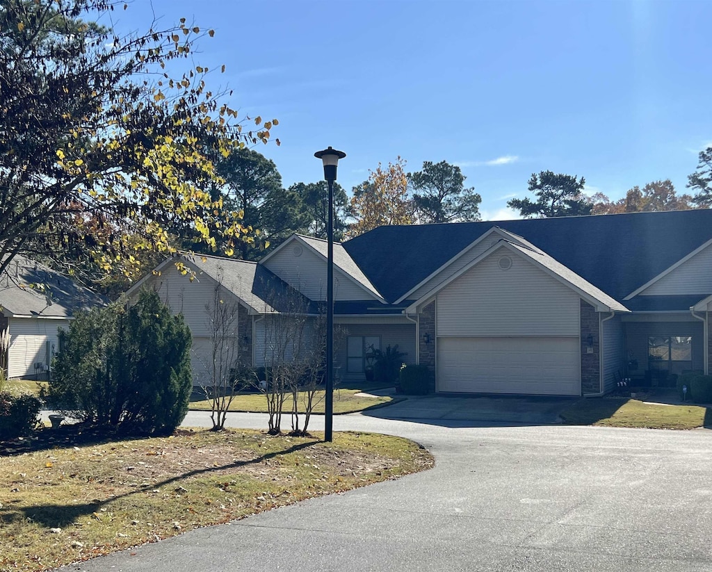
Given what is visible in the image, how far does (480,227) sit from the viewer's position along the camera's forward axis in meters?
36.8

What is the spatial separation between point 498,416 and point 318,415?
505cm

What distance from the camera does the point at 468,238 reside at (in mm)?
35688

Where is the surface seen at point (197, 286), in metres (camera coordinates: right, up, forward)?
(-6.38, 0.00, 30.12)

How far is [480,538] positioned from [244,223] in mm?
45385

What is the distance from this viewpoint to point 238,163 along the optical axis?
2133 inches

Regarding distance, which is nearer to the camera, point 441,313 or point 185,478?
point 185,478

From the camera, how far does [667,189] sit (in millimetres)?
67500

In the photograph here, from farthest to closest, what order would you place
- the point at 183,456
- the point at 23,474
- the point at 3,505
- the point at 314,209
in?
the point at 314,209
the point at 183,456
the point at 23,474
the point at 3,505

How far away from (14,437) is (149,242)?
5.21 meters

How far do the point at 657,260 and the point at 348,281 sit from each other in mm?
12894

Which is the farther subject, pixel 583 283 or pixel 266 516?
pixel 583 283

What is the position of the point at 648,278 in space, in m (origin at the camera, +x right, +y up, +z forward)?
(11.40, 0.30, 29.16)

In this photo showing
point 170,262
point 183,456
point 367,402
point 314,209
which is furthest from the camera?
point 314,209

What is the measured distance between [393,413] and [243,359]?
9075 mm

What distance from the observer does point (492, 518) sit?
8.59m

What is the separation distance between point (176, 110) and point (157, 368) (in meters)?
6.45

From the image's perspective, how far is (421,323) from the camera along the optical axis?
26.8 meters

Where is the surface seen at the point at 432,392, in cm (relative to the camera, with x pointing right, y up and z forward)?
(272, -377, 2650)

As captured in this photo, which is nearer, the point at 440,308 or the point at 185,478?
the point at 185,478

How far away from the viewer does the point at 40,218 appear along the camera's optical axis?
1016 cm

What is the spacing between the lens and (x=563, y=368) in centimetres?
2481

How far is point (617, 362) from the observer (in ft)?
89.3
